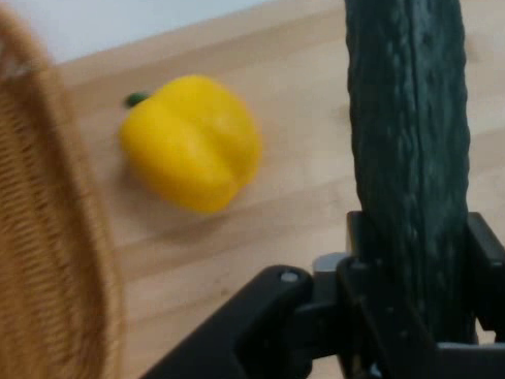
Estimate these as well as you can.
The straight-line distance between the yellow pepper located at (191,155) and the cucumber located at (408,93) is 8.7 in.
The depth of the yellow pepper is 13.9 in.
As far as I can tell, the cucumber is 6.1 in from the camera.
